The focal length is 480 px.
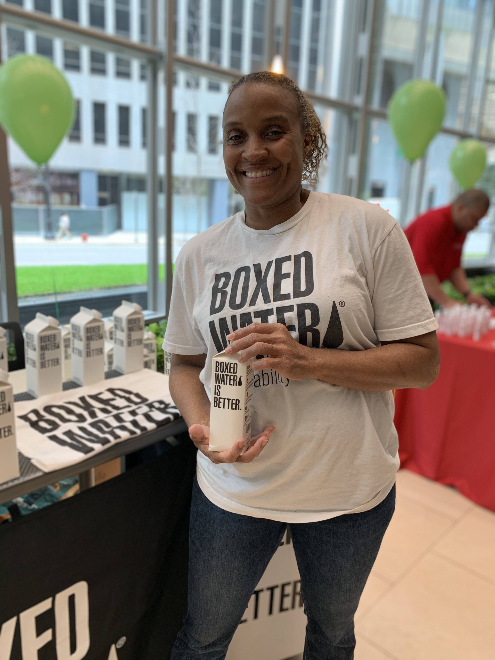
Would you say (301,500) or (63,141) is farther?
(63,141)

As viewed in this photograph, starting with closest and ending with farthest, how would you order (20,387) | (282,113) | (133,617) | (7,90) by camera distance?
(282,113), (133,617), (20,387), (7,90)

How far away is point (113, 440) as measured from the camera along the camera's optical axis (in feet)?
3.83

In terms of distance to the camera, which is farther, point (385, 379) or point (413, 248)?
point (413, 248)

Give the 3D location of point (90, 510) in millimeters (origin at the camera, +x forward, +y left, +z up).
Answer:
(1089, 357, -409)

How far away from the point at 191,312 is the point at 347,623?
79 cm

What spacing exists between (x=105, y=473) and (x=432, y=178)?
634cm

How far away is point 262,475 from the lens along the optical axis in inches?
38.9

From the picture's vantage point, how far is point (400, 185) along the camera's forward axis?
20.3 feet

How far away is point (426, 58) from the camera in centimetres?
590

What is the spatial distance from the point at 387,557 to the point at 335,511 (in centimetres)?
141

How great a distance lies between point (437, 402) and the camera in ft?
8.75

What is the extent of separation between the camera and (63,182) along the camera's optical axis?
143 inches

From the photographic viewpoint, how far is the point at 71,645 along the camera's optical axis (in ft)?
3.62

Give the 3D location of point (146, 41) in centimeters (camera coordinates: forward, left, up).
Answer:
(369, 78, 221)

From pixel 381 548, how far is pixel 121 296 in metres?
1.67

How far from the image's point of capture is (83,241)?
3857 millimetres

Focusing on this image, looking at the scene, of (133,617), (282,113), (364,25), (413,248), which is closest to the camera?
(282,113)

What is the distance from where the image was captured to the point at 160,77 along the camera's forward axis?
3809 millimetres

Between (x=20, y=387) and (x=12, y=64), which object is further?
(x=12, y=64)

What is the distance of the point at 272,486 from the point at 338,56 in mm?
5429

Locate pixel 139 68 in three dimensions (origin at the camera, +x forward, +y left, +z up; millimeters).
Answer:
(3781, 847, 2055)

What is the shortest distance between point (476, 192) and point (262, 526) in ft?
9.10
